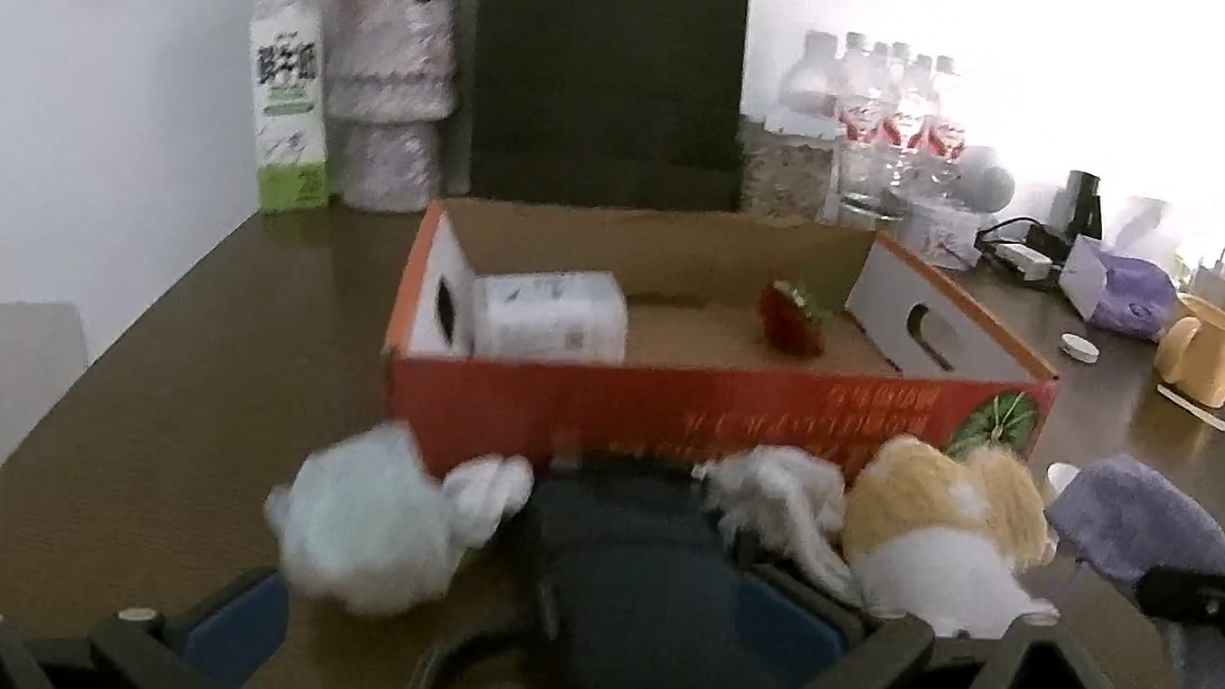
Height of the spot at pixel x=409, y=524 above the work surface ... 48 mm
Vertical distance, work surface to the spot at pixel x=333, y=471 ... 57 mm
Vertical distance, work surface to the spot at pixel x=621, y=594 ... 46 mm
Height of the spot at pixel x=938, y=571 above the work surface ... 50 mm
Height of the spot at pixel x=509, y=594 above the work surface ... 0 mm
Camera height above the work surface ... 199 mm
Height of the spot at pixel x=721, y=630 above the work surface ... 45 mm
